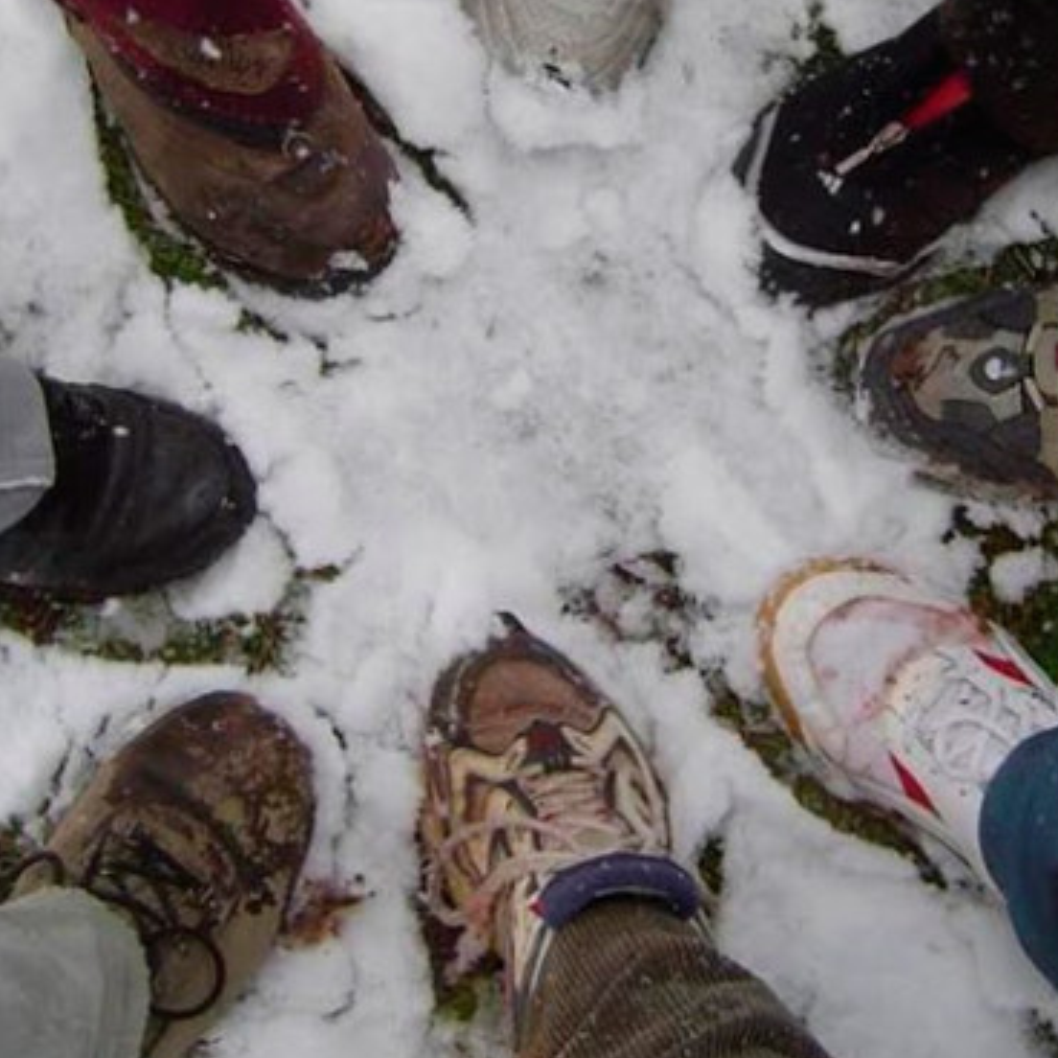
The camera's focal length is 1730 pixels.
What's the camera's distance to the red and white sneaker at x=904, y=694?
The depth of the red and white sneaker at x=904, y=694 is 85.9 centimeters.
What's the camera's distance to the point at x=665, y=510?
The depth of the point at x=665, y=510 is 93.2 centimeters.
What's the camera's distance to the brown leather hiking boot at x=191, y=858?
The depth of the brown leather hiking boot at x=191, y=858 is 83.5 centimeters.
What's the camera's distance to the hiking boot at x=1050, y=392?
The depth of the hiking boot at x=1050, y=392 is 87.9 centimeters.
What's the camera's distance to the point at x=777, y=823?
The depth of the point at x=777, y=823 is 91.3 centimeters.
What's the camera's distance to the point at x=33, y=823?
The depth of the point at x=33, y=823 is 88.3 centimeters.
